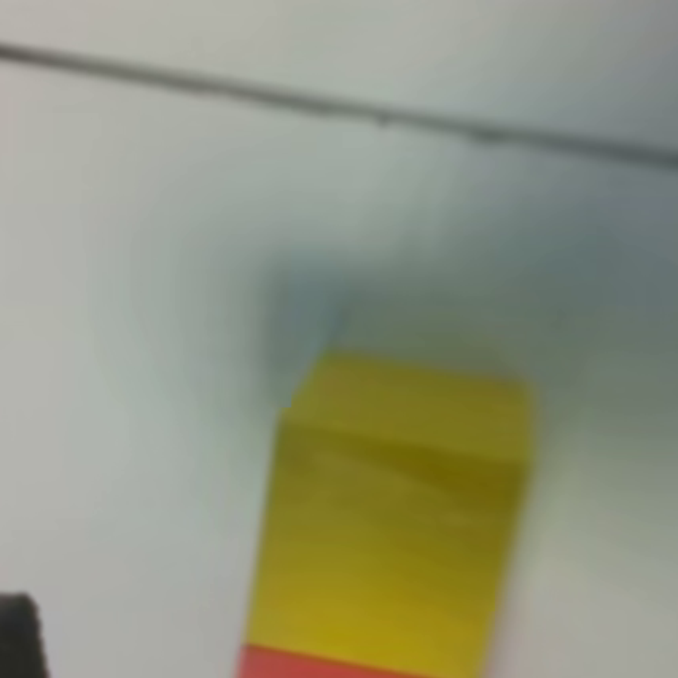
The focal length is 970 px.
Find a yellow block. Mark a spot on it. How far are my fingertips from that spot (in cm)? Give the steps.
Where the fingertips would meet: at (416, 624), depth ~ 12.0 cm
Yellow block: at (401, 462), depth ~ 14.9 cm
Ahead = object depth - fingertip depth = 14.9 - 12.0 = 2.9 cm
Right of the fingertips ~ -0.2 cm
Down from the fingertips ~ -1.8 cm
Straight-line distance = sqrt(ahead**2 + right**2 + down**2) = sqrt(2.9**2 + (-0.2)**2 + (-1.8)**2) = 3.4 cm
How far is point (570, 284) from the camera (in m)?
0.174
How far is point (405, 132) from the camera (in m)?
0.167
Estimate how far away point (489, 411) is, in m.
0.167
